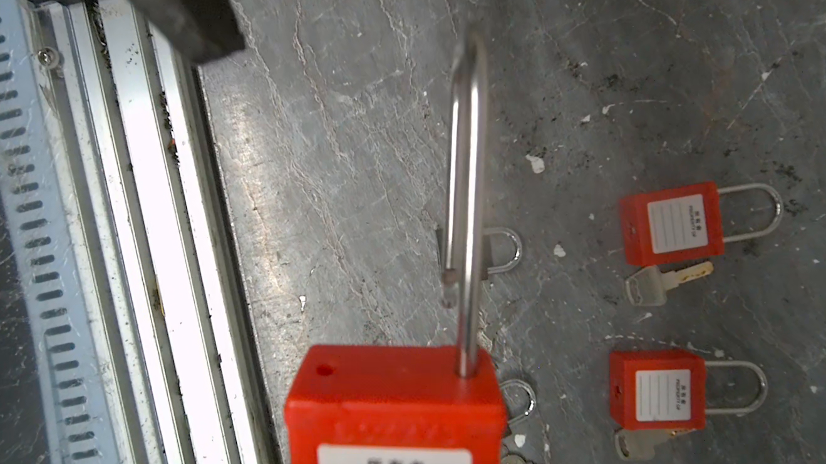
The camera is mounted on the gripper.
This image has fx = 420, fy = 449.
Q1. After flipping this image so top swaps with bottom, is the red padlock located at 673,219 on the left or right?
A1. Right.

Q2. If a printed copy of the photo were rotated by 180 degrees once, where would the red padlock be, right or left?
A2. Left.

Q3. Would the key located at 648,286 have to move leftward in the picture to reach its centre?
A3. Yes.

